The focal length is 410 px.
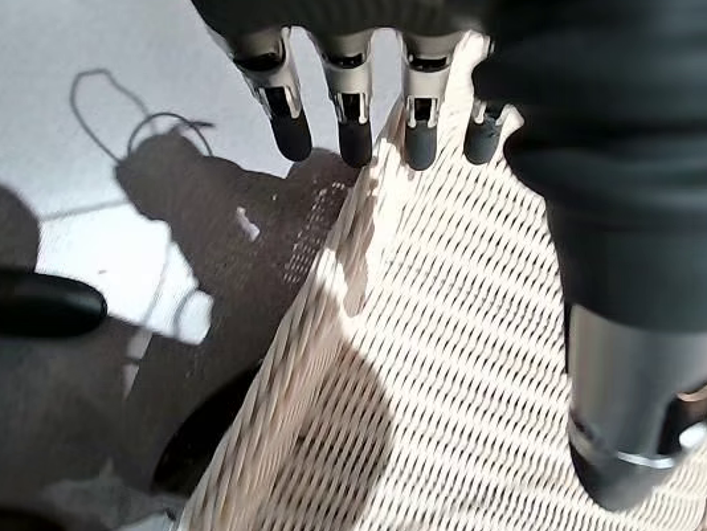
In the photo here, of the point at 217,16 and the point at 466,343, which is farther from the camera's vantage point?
the point at 466,343

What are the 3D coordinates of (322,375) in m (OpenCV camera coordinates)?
(-0.016, 0.057, 0.211)

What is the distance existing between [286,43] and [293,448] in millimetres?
186

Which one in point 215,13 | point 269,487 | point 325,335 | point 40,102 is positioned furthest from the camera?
point 40,102

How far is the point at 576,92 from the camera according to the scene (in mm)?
51

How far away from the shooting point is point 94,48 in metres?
0.417

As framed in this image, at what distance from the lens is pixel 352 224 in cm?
16.8

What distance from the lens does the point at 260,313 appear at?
0.502 meters

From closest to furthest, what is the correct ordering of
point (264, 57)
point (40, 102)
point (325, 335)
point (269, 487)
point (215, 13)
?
point (215, 13)
point (264, 57)
point (325, 335)
point (269, 487)
point (40, 102)

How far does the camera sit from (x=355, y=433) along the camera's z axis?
22.3 cm

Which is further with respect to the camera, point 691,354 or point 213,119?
point 213,119

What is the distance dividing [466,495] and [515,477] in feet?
0.105

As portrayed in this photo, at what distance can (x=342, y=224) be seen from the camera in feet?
0.556

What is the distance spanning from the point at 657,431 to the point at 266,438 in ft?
0.408

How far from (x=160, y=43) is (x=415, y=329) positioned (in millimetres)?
404

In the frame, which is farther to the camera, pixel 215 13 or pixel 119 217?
pixel 119 217

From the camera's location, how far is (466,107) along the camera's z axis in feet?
0.761

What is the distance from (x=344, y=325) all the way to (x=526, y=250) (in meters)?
0.117

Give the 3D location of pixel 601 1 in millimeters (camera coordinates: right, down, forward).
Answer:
(27, -29, 46)

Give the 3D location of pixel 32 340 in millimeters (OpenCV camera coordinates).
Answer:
(-317, 75, 416)

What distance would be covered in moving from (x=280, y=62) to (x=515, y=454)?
23.7cm

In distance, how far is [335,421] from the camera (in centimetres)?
22.1

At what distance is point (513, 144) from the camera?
6.6 cm
